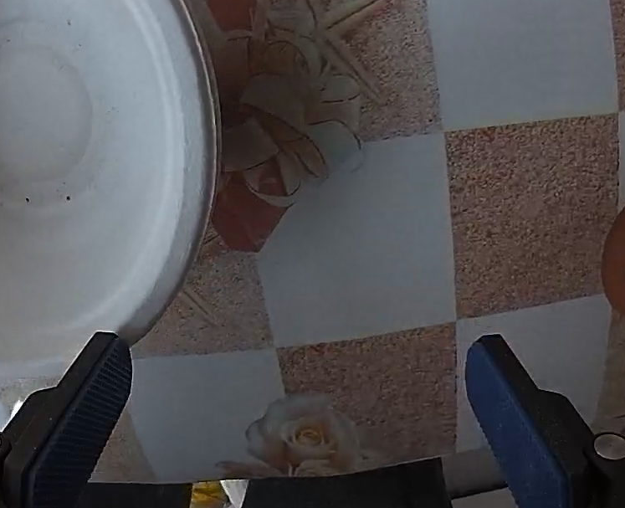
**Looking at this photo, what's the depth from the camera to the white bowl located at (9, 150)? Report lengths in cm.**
11.9

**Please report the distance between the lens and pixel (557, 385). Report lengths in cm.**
16.0

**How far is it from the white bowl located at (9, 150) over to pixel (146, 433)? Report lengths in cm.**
10.2

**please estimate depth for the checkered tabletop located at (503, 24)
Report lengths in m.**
0.116

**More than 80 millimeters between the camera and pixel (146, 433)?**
yes

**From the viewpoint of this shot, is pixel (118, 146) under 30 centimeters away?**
yes

